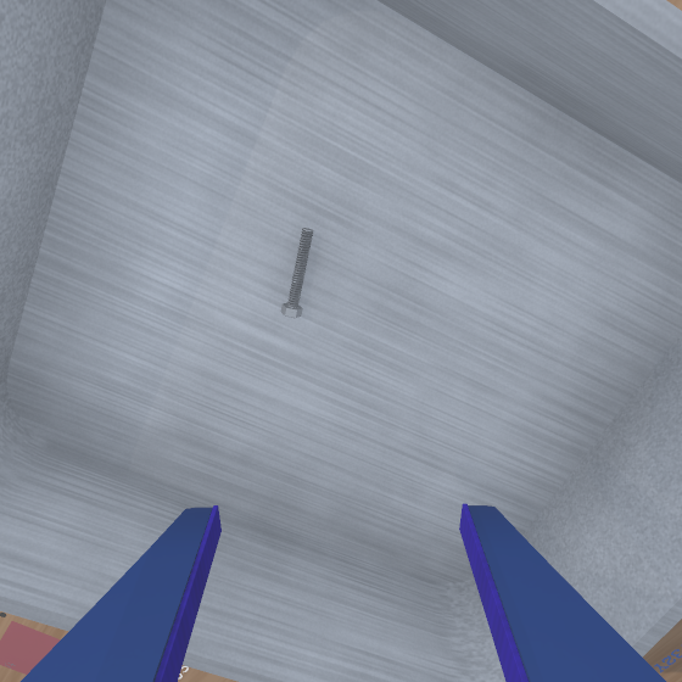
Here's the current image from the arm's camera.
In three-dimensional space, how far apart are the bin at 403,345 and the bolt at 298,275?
0.046 m.
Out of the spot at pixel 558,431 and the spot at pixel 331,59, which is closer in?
The spot at pixel 331,59.
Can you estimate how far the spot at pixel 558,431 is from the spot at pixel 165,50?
0.187 m.
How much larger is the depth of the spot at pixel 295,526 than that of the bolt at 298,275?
0.044 m.
